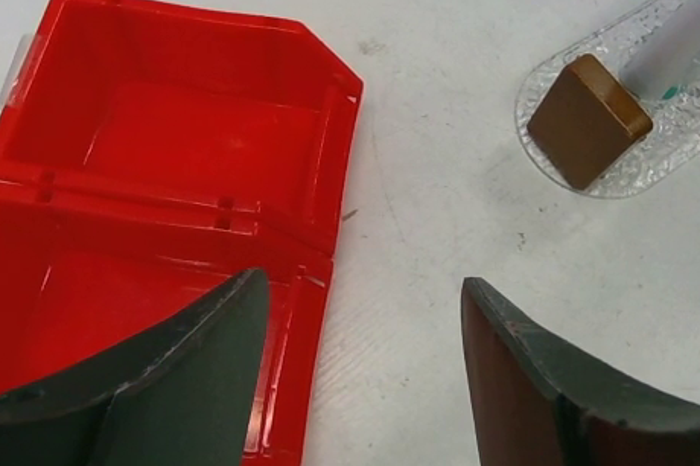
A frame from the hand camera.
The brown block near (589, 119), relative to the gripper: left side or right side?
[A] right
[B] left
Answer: [A] right
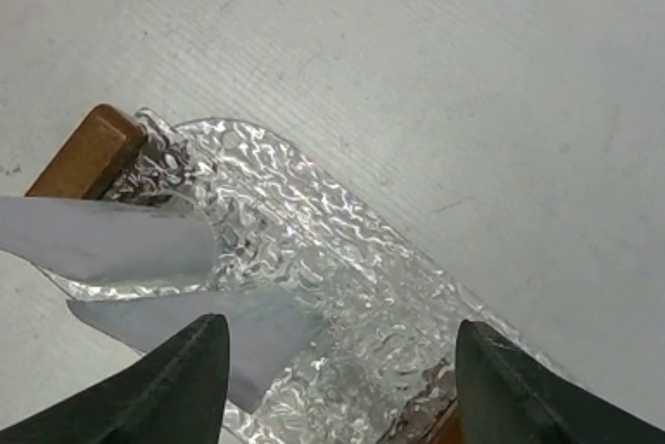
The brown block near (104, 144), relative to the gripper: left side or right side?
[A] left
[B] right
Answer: [A] left
